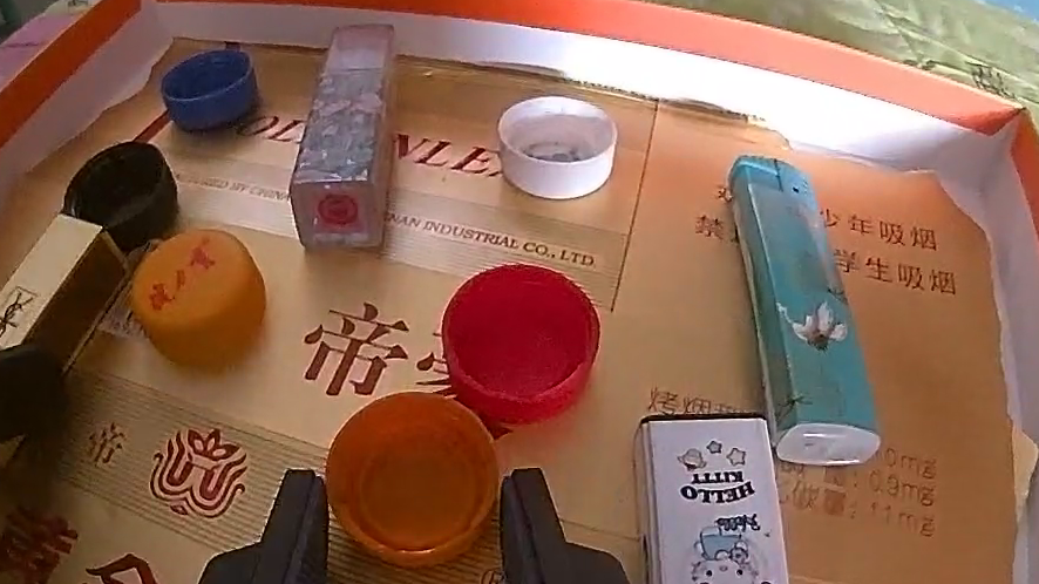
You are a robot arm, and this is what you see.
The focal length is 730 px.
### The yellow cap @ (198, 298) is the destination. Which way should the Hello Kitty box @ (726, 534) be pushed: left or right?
Left.

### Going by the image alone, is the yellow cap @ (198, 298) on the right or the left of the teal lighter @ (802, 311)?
Left.

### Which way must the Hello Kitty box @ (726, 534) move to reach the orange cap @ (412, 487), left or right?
Left.

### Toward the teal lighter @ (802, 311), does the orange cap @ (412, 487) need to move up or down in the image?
Up.

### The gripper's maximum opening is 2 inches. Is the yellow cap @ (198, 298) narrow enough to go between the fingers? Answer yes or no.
Yes.

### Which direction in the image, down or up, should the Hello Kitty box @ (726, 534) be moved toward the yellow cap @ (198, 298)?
Up.

